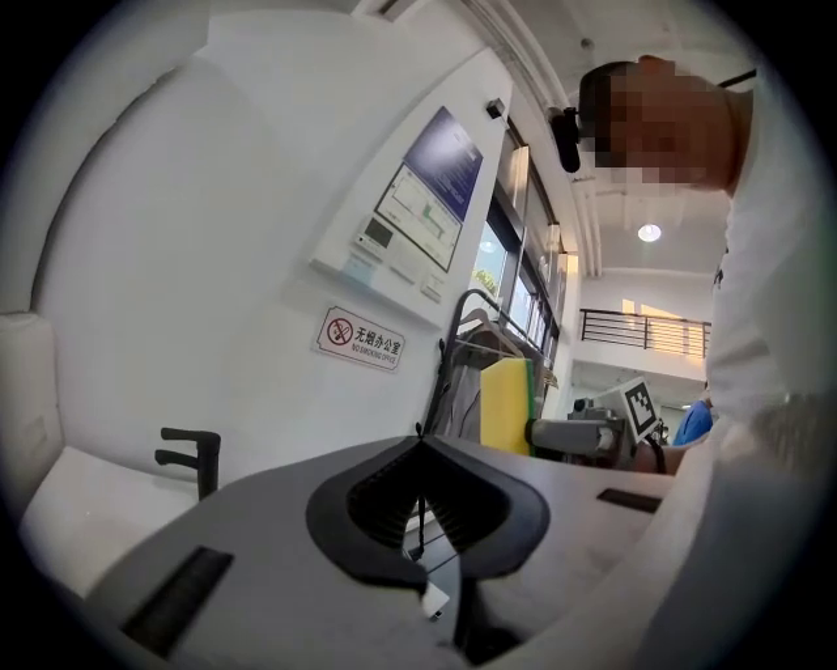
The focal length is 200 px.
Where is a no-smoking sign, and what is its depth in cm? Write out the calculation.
Location: (358, 338)
Edge pixels: (354, 361), (367, 320)
Span in pixels = sqrt((367 - 354)**2 + (361 - 320)**2) = 43 px
True span ~ 11.4 cm
Distance from the camera = focal length * true span / span in pixels = 200 * 11.4 / 43 = 53.0 cm
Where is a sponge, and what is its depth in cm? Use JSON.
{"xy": [508, 403], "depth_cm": 17.6}
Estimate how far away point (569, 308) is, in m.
3.495
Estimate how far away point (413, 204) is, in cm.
51.1
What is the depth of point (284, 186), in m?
0.321
